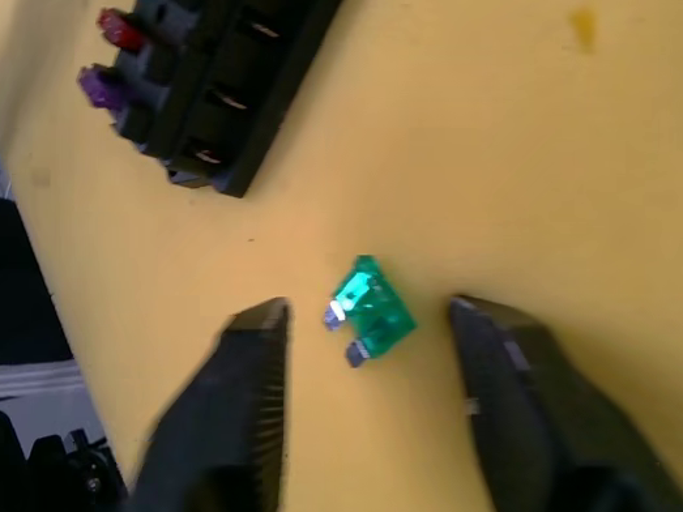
**Does the surface at 430,405 fall at a range of less than 5.9 inches from the camera? (Y/N)**
Y

**Need to know the nearer one: the surface at 379,285 or the surface at 661,429.**
The surface at 661,429

**Need depth of the surface at 196,11 from the camera.**
4.4 inches

**What's the camera's distance to the surface at 243,436?**
2.3 inches

**Tell me the distance between the camera and the surface at 274,413.**
2.9 inches

